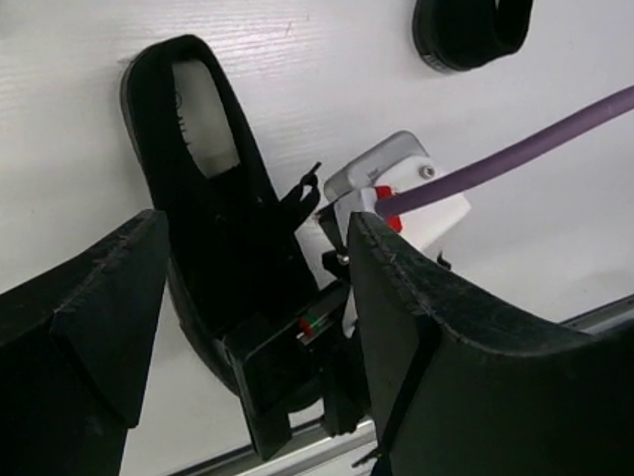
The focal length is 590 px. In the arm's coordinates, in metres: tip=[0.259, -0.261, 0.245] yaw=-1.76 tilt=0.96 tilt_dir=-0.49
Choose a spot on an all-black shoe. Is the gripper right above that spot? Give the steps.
All-black shoe: pixel (240, 270)
Spot straight below the gripper: (122, 189)
Offset right in the picture ≈ 0.060 m
Offset up in the picture ≈ -0.047 m
Picture right, in the arm's axes = (cos(yaw), sin(yaw)) = (cos(-1.76), sin(-1.76)) = (-0.188, -0.982)
Picture up, in the arm's axes = (-sin(yaw), cos(yaw)) = (0.982, -0.188)
Move = offset right × picture right + offset up × picture up = 0.060 × (-0.188, -0.982) + (-0.047) × (0.982, -0.188) = (-0.057, -0.050) m
Target = tip + move = (0.259, -0.261) + (-0.057, -0.050) = (0.202, -0.311) m
Distance to move = √((-0.057)² + (-0.050)²) = 0.076 m
Lined up (within 0.02 m)? 0.076 ≥ 0.02, so no
